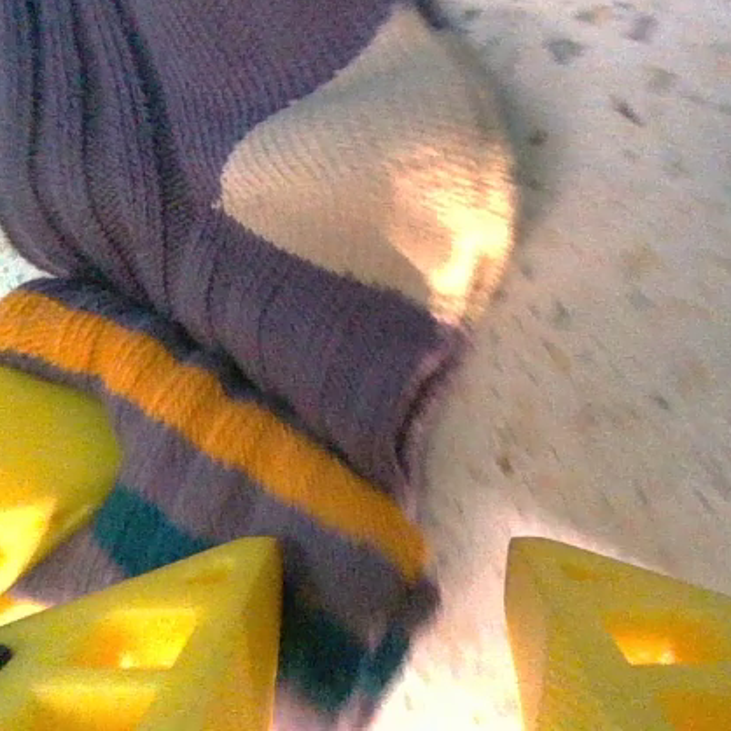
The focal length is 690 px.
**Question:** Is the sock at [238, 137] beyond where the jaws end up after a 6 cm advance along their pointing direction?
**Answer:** No.

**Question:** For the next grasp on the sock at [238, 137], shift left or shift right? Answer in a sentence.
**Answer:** It's left for the sock at [238, 137].

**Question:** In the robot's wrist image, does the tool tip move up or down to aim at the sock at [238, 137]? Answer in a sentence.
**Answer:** Nudge it up.

